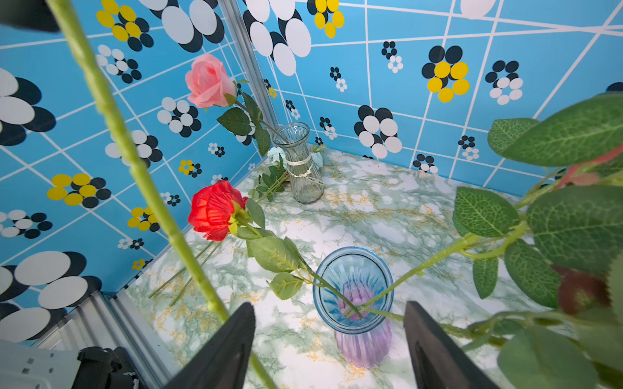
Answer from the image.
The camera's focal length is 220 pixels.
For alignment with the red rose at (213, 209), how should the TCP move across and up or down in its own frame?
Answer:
left 5.5 inches, then down 2.1 inches
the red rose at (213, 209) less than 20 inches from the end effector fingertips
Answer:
yes
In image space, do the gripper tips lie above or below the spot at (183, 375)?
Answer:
above
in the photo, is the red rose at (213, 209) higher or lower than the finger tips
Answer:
higher
